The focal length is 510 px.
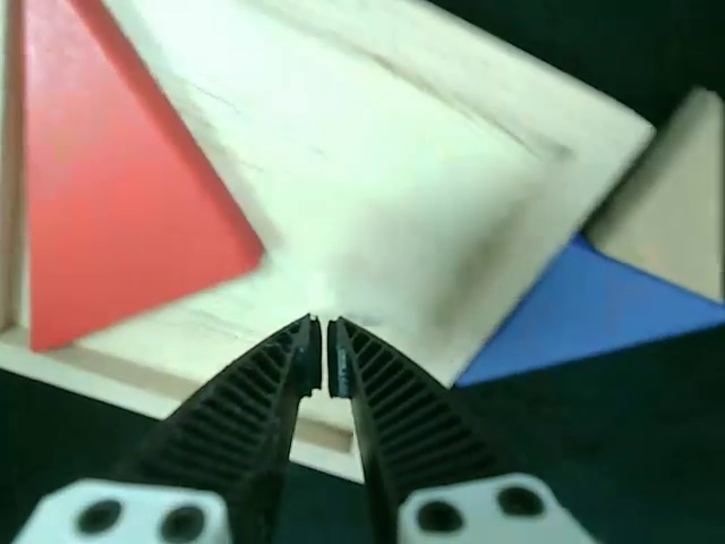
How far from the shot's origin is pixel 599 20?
0.093 m

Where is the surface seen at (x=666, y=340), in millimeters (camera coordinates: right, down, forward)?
(80, 20, 133)

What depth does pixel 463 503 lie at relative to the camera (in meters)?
0.075

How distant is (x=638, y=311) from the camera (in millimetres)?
118

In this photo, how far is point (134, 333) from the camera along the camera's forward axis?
138 millimetres

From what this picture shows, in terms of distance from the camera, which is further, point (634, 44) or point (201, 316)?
point (201, 316)

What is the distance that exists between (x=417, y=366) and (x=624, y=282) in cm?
5.0

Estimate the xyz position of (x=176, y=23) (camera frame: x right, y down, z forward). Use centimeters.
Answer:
(-3.3, -4.4, 9.4)

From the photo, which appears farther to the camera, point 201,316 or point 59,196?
point 201,316

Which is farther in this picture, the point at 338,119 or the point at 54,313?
the point at 54,313

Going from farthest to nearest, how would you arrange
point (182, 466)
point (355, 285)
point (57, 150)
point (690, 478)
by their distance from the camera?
point (690, 478) > point (355, 285) > point (57, 150) > point (182, 466)

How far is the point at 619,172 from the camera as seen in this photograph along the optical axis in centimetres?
10.7

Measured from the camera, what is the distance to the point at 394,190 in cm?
11.2

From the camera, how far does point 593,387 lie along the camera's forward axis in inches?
5.67

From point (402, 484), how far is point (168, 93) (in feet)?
0.277

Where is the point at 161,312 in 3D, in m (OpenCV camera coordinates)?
(-0.050, 0.013, 0.134)

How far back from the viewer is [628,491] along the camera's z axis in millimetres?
172

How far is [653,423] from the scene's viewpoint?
0.497ft

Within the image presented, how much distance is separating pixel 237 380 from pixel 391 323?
0.045 meters

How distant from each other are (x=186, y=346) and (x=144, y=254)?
0.031 meters

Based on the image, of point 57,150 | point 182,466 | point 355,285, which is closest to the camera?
point 182,466

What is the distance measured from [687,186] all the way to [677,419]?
0.084 m

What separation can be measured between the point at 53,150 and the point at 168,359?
6.3 centimetres
